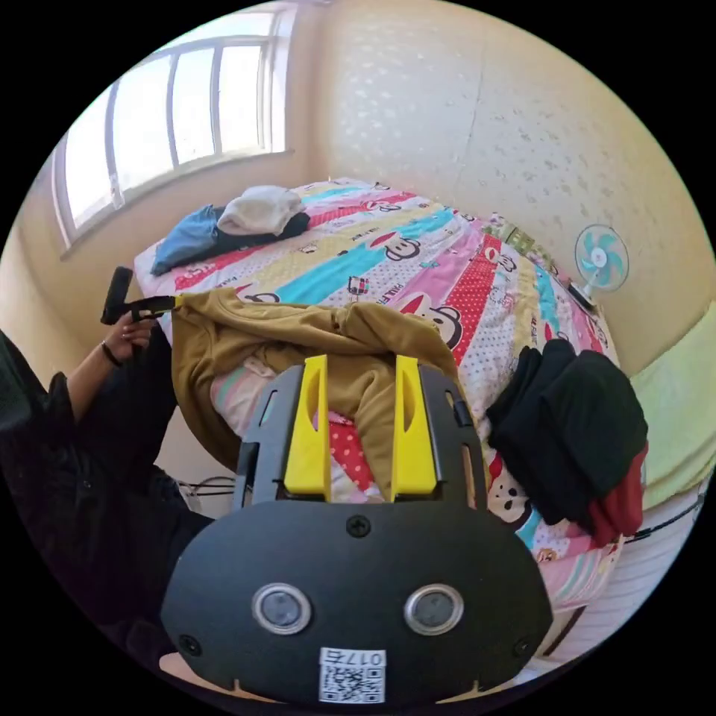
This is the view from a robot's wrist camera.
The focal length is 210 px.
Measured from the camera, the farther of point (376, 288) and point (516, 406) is point (376, 288).
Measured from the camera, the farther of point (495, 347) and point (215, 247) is point (215, 247).
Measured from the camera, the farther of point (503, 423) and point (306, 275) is point (306, 275).
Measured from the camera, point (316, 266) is 57.4 cm away.
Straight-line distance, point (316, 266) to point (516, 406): 61.2 cm.
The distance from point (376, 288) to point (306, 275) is 19.8 cm.
